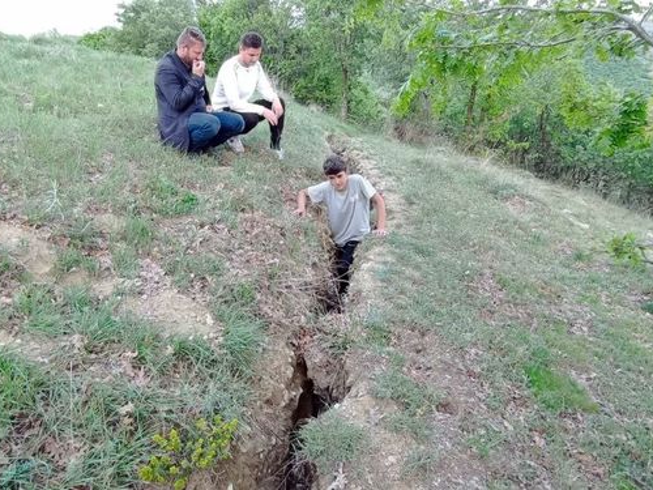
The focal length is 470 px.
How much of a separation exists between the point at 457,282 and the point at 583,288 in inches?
72.2

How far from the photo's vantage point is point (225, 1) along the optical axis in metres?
15.8

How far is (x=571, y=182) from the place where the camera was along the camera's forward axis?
52.2 ft

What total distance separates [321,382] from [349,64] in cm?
1396

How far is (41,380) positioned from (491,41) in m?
2.87

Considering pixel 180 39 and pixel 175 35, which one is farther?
pixel 175 35

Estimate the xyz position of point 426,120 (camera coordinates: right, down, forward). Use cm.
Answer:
(335, -417, 1591)

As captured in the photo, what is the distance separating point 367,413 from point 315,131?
646cm

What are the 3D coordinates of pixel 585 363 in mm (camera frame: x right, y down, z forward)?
(2197, 1008, 4033)

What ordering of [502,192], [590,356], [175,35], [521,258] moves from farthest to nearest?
[175,35], [502,192], [521,258], [590,356]

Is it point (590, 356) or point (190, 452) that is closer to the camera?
point (190, 452)

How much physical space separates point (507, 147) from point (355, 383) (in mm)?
14672

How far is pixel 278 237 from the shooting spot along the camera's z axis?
168 inches

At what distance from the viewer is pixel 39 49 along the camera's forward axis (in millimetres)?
8008

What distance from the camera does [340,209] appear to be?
5.03 meters

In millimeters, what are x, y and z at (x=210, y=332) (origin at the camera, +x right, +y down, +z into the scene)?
(-739, 559, 3013)

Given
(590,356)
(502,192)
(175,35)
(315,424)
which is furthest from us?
(175,35)

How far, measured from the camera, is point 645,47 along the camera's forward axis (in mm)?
2497

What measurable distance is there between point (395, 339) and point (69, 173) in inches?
119

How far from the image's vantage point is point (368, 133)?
1238cm

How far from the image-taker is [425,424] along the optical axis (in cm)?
303

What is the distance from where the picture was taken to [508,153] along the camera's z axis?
1654 cm
